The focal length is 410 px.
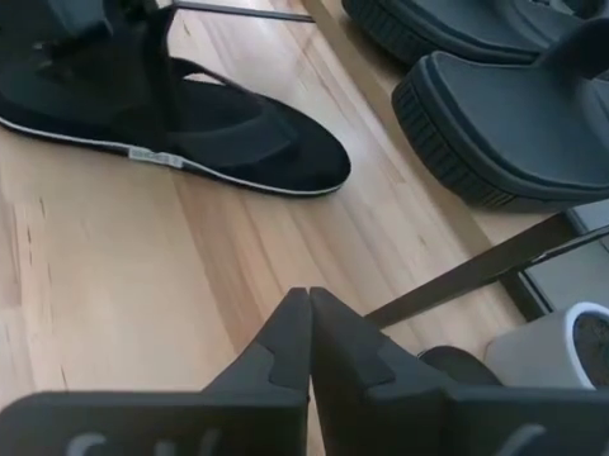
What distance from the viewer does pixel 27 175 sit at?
264 mm

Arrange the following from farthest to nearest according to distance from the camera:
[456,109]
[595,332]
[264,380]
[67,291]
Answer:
[595,332] → [67,291] → [456,109] → [264,380]

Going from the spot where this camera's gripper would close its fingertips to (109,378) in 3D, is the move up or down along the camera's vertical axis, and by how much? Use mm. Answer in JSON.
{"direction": "down", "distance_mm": 65}

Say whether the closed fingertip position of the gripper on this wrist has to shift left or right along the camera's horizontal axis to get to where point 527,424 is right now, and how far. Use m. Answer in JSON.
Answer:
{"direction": "right", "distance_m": 0.017}

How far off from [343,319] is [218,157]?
261 millimetres

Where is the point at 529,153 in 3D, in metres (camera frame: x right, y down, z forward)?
(0.097, -0.032, 0.186)

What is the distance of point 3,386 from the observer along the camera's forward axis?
0.650 feet

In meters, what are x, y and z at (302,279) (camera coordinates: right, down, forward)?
(-0.002, 0.039, 0.313)

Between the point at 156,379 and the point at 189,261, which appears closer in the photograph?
the point at 156,379

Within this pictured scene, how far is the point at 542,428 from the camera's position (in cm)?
3.8

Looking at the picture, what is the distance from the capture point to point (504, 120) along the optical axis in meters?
0.19

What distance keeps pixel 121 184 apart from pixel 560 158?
0.878ft

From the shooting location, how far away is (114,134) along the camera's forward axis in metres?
0.29

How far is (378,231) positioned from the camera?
0.38m

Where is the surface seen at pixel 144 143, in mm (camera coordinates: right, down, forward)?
(-120, -63, 300)

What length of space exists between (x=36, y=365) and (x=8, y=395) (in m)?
0.02

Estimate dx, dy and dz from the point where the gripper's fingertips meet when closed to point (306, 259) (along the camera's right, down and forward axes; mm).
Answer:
(-2, 5, 215)

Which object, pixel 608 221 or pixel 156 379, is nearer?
pixel 608 221

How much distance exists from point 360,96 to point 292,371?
46.4 centimetres

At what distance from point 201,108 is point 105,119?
78mm

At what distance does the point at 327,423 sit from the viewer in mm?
83

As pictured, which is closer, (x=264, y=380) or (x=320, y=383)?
(x=264, y=380)

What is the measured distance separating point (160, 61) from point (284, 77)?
0.685 feet

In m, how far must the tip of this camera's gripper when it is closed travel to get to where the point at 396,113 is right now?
0.12

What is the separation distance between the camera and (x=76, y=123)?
28.3 centimetres

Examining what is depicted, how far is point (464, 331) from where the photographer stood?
0.35m

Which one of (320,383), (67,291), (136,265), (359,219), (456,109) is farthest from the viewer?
(359,219)
